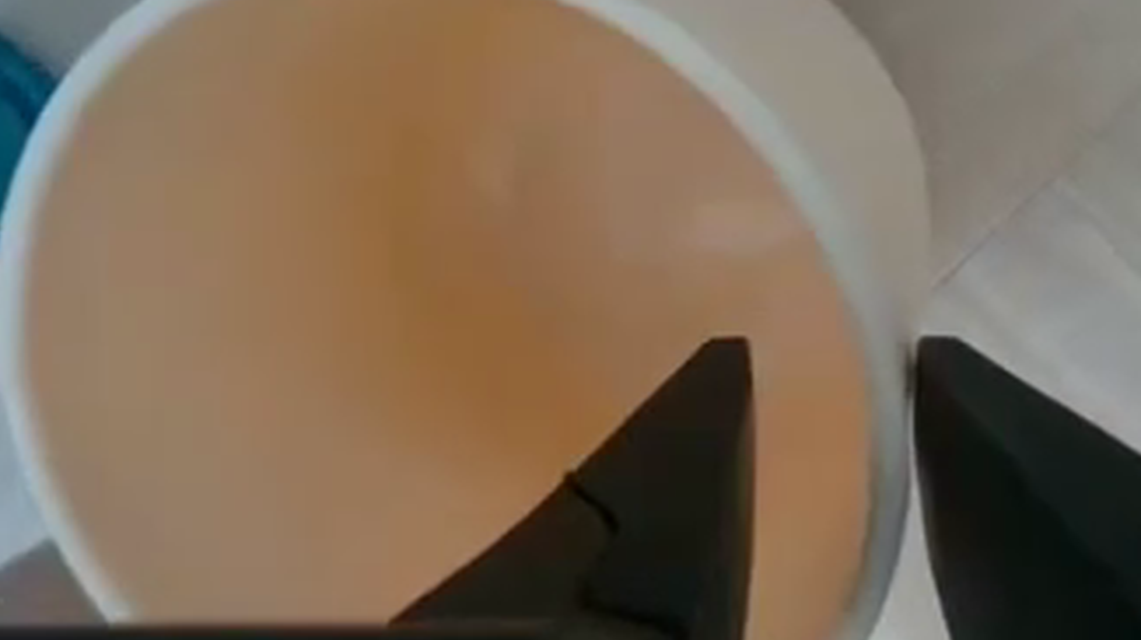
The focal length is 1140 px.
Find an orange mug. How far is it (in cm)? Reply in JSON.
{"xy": [446, 260], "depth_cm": 16.7}
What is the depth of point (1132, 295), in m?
0.215
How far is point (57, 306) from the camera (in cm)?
11.1
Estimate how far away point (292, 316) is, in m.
0.142
